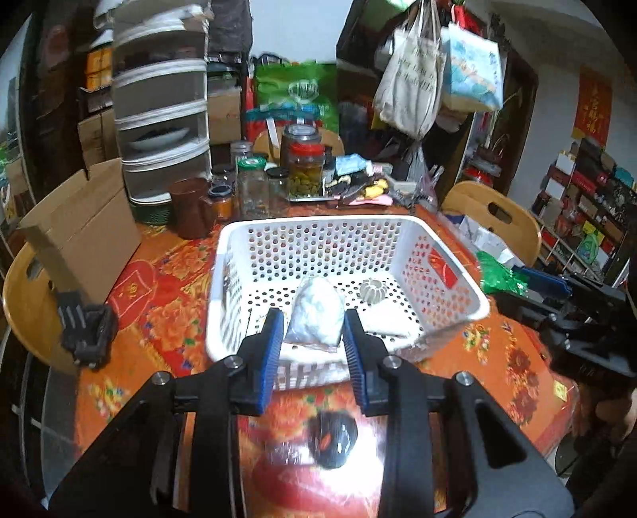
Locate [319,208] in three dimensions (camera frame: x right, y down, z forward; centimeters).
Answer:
(2.0, -11.2, 62.9)

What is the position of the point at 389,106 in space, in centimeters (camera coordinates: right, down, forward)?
(28.3, -52.3, 74.6)

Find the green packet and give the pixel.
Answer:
(497, 279)

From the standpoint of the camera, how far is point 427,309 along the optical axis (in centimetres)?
34.7

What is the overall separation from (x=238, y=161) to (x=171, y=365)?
1.314 ft

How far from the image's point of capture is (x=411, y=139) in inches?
34.78

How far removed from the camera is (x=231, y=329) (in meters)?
0.26

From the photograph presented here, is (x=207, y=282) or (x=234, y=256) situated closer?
(x=234, y=256)

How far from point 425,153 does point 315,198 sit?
0.63m

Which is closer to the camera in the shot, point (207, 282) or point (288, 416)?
point (288, 416)

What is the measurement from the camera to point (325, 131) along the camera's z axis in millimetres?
983

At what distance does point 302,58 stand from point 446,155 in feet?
2.97

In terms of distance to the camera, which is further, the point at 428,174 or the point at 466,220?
the point at 428,174

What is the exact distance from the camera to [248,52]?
72.8 cm

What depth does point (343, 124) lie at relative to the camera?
1079mm

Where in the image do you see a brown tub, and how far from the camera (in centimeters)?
(189, 207), 44.6 centimeters

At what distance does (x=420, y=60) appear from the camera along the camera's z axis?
58.9 cm

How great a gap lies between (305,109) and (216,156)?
0.42m

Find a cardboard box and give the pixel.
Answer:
(83, 222)

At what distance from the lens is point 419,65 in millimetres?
604

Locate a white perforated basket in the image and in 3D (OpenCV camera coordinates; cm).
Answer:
(318, 227), at (1.0, -3.5, 35.9)
